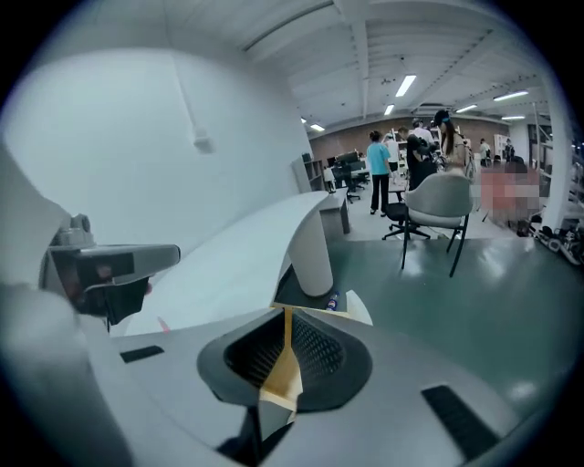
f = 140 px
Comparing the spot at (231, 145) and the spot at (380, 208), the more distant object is the spot at (380, 208).
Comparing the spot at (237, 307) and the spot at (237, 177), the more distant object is the spot at (237, 177).
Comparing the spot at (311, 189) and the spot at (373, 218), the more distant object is the spot at (373, 218).
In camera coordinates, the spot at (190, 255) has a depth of 579 millimeters.
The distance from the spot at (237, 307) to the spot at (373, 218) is 2821 millimeters.
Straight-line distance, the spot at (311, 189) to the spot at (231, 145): 1030 millimeters.
